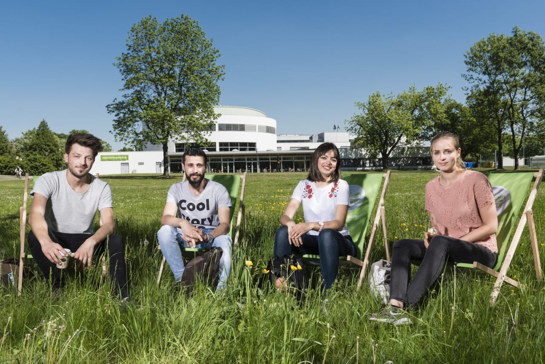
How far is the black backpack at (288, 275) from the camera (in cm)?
279.9
